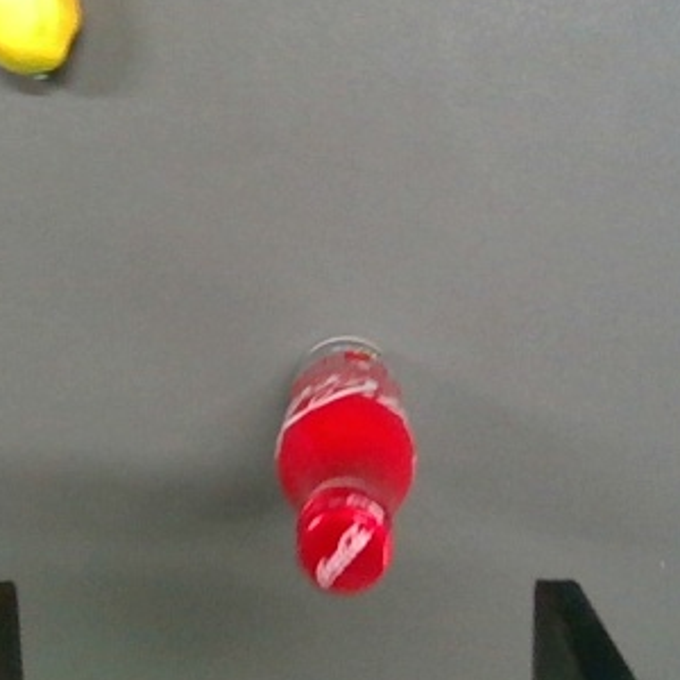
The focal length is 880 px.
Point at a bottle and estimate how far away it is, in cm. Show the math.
Location: (343, 449)
Edge pixels: (277, 465), (413, 465)
Apparent size = 413 - 277 = 136 px
True size ≈ 4.7 cm
Depth = focal length · true size / apparent size = 880 · 4.7 / 136 = 30.4 cm
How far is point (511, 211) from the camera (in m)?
0.415
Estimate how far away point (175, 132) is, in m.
0.411
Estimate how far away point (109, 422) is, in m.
0.432
